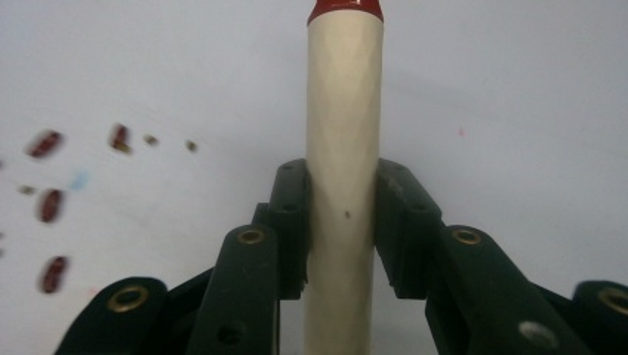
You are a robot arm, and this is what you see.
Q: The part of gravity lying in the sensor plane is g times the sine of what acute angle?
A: 24 degrees.
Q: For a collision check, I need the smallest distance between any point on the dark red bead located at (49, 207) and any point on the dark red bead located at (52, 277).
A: 1.9 centimetres.
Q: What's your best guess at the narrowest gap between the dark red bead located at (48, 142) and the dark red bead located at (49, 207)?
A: 2.4 centimetres.
